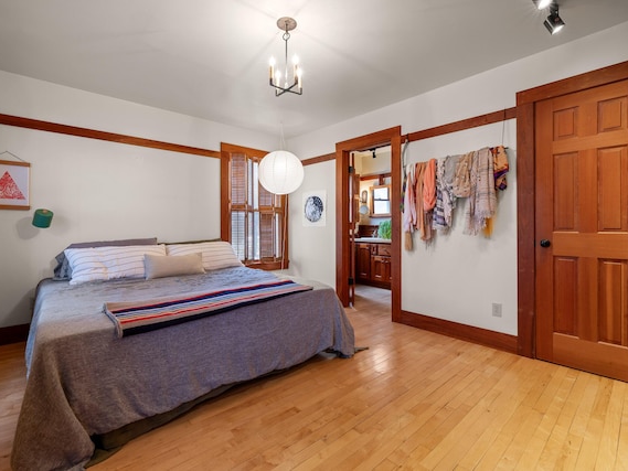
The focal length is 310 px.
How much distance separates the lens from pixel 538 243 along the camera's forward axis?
2709 mm

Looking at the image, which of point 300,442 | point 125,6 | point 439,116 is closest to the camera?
point 300,442

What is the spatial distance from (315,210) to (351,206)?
0.59m

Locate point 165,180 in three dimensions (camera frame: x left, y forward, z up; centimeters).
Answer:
(188, 385, 69)

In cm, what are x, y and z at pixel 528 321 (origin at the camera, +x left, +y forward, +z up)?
(-183, 275, -74)

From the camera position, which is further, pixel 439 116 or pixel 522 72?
pixel 439 116

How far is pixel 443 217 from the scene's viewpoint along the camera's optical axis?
318 centimetres

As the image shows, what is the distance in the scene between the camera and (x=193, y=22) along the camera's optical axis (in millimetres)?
2181

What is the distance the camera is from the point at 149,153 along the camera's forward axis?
372 centimetres

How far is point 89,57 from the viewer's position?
262cm

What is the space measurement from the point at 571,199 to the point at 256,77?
2929mm

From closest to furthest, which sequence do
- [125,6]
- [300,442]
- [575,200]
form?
[300,442], [125,6], [575,200]

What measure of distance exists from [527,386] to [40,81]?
5063 mm

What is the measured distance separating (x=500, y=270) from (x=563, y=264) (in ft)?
1.51

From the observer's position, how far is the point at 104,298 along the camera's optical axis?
7.10 ft

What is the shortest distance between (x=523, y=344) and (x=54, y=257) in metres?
4.54

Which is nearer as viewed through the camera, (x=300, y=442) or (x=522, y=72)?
(x=300, y=442)

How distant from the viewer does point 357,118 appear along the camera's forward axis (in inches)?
164

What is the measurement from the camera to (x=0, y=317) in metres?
2.85

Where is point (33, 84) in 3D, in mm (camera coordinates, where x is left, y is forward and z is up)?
(2797, 2993, 1506)

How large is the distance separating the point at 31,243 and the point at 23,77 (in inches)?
64.2

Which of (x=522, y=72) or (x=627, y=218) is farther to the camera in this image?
(x=522, y=72)

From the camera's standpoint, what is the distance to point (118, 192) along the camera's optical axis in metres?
3.50
